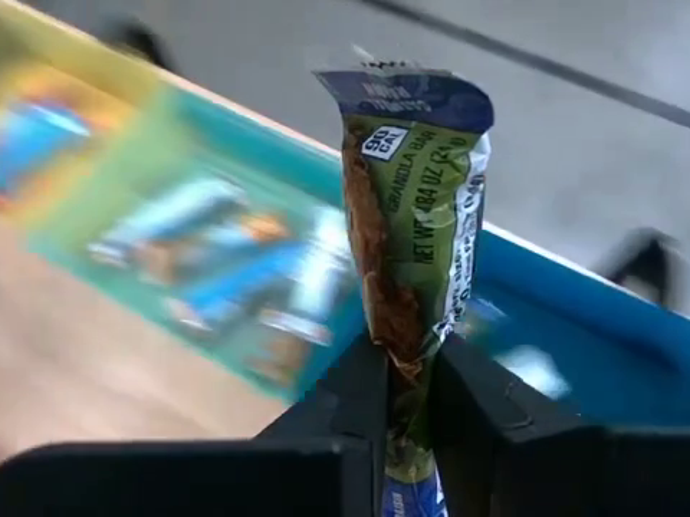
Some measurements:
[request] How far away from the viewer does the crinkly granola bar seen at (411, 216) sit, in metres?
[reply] 0.076
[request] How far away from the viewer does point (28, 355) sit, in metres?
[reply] 0.392
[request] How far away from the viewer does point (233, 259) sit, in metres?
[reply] 0.412
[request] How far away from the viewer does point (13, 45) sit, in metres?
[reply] 0.528
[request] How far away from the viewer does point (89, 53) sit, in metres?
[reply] 0.476
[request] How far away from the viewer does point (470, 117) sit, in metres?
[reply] 0.073
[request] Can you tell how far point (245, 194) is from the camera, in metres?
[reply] 0.450
